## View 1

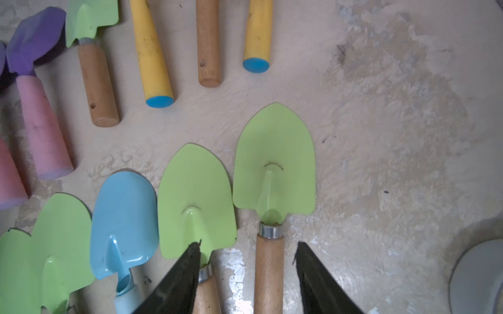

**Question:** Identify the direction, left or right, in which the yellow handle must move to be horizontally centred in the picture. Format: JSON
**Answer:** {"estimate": "right"}

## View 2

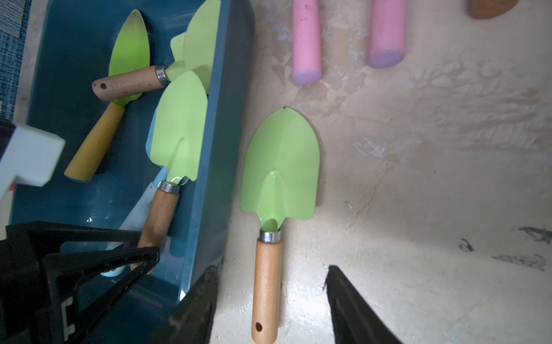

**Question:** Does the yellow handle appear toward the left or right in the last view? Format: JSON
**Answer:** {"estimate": "left"}

